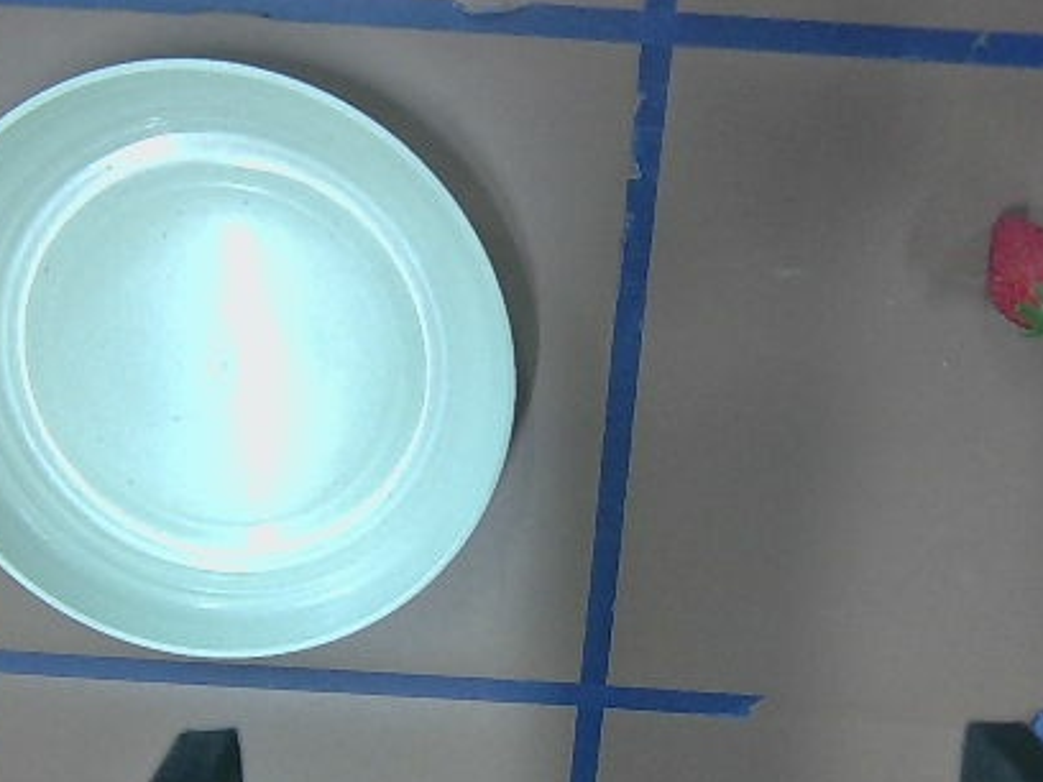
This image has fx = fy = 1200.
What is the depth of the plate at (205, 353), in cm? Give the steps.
Physical span ≈ 19.8 cm
Edges: (205, 62), (205, 655)
Span in the image = 655 - 62 = 593 px
Depth = focal length × physical span / span in the image = 1200 × 19.8 / 593 = 40.1 cm
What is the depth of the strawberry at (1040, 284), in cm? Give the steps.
Physical span ≈ 3.3 cm
Edges: (1040, 228), (1040, 333)
Span in the image = 333 - 228 = 105 px
Depth = focal length × physical span / span in the image = 1200 × 3.3 / 105 = 37.7 cm
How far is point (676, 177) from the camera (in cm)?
38.6
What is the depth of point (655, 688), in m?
0.45
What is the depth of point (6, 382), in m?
0.40
